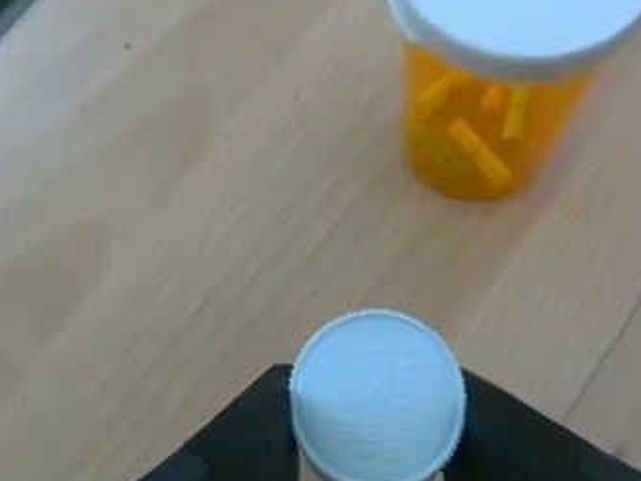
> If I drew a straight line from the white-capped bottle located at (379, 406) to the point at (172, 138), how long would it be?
117 millimetres
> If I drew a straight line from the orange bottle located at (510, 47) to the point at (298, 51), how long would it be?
95 millimetres
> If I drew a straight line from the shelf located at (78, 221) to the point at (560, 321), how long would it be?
130 millimetres
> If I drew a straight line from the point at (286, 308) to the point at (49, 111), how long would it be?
93 millimetres
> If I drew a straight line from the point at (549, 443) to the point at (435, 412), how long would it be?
17 millimetres
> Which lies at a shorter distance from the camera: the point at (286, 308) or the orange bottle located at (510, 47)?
The orange bottle located at (510, 47)
